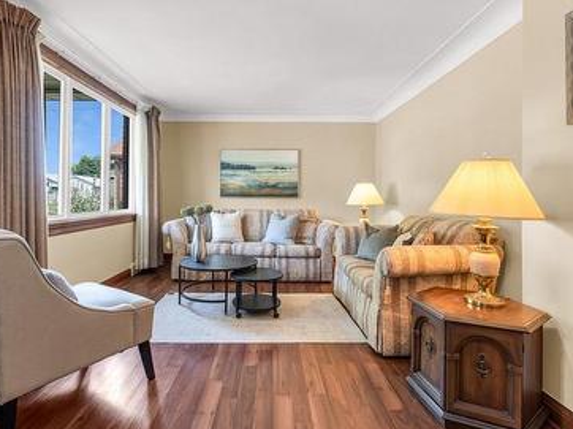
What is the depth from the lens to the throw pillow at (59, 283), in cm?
166.5
